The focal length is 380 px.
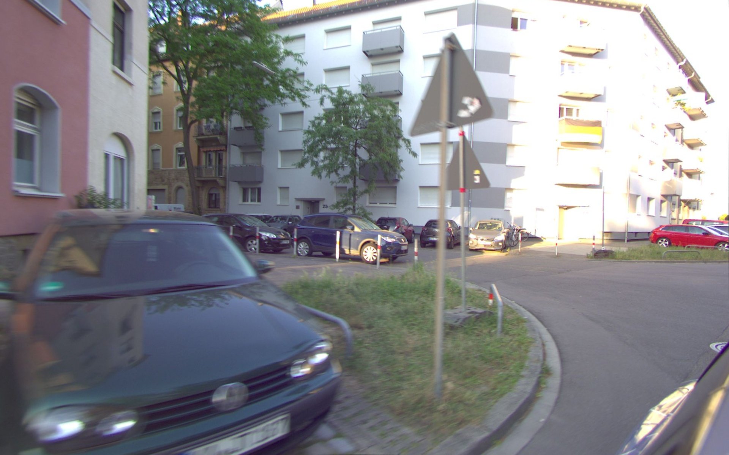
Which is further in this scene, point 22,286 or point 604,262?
point 604,262

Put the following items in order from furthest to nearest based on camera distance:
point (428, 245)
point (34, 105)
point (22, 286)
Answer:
point (428, 245), point (34, 105), point (22, 286)

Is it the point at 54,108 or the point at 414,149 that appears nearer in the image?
the point at 54,108

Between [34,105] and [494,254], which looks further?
[494,254]

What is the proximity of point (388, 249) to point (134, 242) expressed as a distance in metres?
9.04

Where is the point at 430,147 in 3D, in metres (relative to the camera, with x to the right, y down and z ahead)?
(4.75, -4.87, 25.11)

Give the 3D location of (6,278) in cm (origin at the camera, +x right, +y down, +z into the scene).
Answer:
(-218, 33, 233)

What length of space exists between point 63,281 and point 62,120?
7669 mm

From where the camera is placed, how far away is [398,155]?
2202cm

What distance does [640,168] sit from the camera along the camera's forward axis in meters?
26.7

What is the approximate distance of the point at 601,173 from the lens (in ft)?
79.7

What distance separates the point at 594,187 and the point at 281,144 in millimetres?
22509

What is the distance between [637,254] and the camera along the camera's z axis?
15893mm

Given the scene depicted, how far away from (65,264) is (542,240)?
25.5m

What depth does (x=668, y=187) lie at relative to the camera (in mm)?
30769

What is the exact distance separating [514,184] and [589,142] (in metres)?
5.76

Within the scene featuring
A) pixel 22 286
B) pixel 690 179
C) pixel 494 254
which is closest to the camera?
pixel 22 286

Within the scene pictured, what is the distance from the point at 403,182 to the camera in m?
25.5

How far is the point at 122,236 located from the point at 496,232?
17.2 meters

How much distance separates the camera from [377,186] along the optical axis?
21523 millimetres

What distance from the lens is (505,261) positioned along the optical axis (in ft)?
44.4

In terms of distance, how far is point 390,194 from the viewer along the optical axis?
26.3 m

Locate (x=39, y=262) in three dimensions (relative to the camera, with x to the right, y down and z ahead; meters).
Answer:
(-2.43, 0.29, 2.86)
